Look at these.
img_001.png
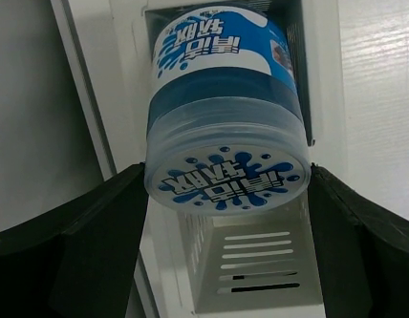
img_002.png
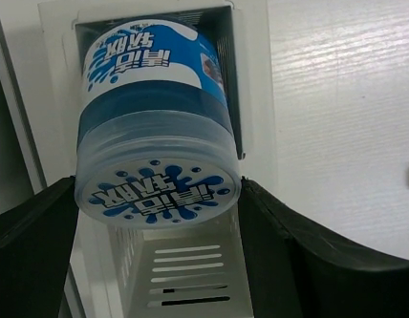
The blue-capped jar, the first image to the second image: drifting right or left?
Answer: Left.
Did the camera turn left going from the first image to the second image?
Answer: No.
